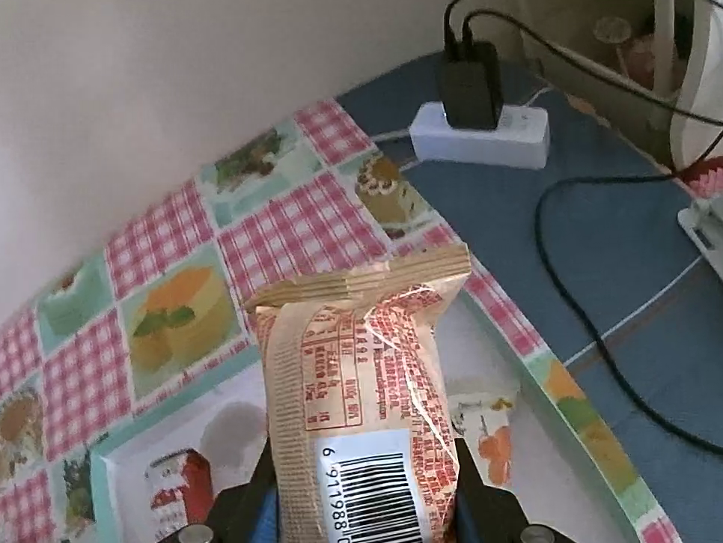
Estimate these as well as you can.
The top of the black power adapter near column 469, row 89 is 0.096 m above the table.
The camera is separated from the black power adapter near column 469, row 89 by 0.302 m.
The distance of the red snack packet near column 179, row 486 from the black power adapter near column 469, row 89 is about 0.340 m.
